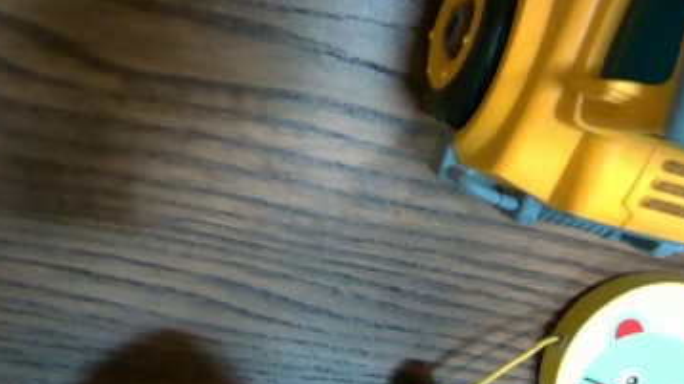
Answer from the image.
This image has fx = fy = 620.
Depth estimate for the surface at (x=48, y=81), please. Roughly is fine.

12 cm or so.

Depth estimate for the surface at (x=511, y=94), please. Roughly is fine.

9 cm or so.

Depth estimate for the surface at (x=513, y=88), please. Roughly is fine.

9 cm or so.

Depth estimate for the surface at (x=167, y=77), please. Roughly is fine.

12 cm or so.

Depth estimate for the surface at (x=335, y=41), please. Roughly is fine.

12 cm or so.

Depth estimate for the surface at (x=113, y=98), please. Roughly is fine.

12 cm or so.

